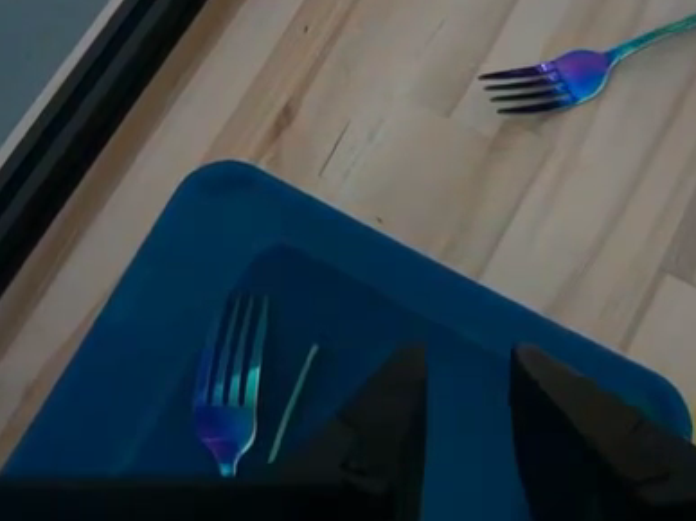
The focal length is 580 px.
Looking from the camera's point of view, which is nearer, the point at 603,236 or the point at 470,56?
the point at 603,236

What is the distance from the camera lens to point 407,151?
268mm

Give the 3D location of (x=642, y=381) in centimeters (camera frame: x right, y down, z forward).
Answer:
(9.4, 3.9, 17.4)

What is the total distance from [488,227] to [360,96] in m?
0.086

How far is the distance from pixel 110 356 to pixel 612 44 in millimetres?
255

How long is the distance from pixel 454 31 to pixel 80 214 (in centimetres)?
19.2

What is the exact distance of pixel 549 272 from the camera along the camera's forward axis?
9.77 inches

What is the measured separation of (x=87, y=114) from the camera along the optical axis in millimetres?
274

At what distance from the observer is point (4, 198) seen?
267 millimetres

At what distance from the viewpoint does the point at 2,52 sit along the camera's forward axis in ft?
4.247

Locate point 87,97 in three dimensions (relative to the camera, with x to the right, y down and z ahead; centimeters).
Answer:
(-11.3, -7.2, 27.5)

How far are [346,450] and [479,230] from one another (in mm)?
203

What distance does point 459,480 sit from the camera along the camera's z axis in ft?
0.766

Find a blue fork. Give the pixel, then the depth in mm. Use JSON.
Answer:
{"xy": [227, 387], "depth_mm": 238}

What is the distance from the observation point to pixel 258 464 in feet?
0.801

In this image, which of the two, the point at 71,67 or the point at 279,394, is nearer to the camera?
the point at 279,394

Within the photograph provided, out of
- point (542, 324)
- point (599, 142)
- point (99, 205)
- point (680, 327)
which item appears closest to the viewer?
point (542, 324)

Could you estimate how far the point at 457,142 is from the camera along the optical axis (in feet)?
0.872
